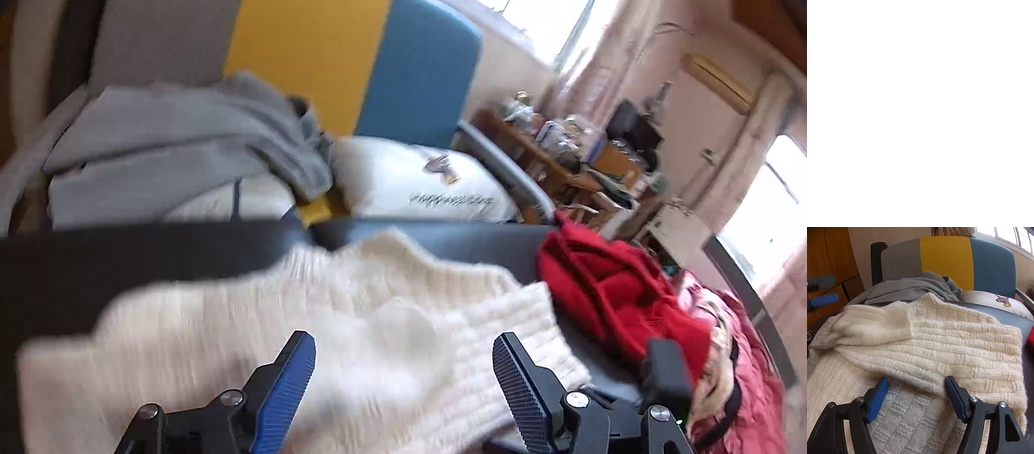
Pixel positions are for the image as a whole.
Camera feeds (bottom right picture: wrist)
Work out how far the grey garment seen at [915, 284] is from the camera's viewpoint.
Approximately 57.1 cm
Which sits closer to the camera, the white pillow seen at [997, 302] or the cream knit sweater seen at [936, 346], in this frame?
The cream knit sweater
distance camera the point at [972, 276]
Approximately 60.6 cm
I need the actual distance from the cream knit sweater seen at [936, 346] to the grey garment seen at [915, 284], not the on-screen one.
Approximately 54.6 cm
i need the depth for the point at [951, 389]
Approximately 9.1 cm
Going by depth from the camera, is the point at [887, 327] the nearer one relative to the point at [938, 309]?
Yes
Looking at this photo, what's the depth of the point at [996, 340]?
Approximately 12.8 cm
